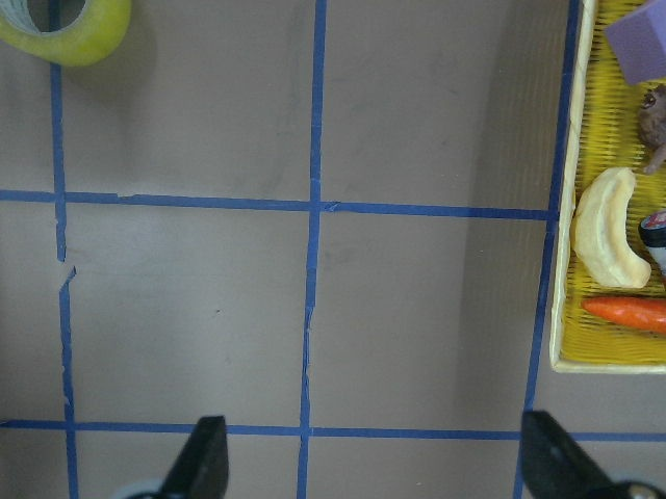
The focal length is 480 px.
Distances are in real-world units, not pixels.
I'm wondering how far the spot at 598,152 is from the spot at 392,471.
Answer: around 38.7 cm
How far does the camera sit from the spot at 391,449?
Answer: around 51.4 cm
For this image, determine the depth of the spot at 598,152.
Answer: around 46.3 cm
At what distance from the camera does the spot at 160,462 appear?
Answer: around 50.9 cm
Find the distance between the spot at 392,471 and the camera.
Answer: around 51.8 cm
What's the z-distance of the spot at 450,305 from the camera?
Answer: around 49.1 cm
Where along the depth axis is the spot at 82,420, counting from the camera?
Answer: around 49.8 cm
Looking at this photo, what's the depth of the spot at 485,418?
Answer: around 51.2 cm
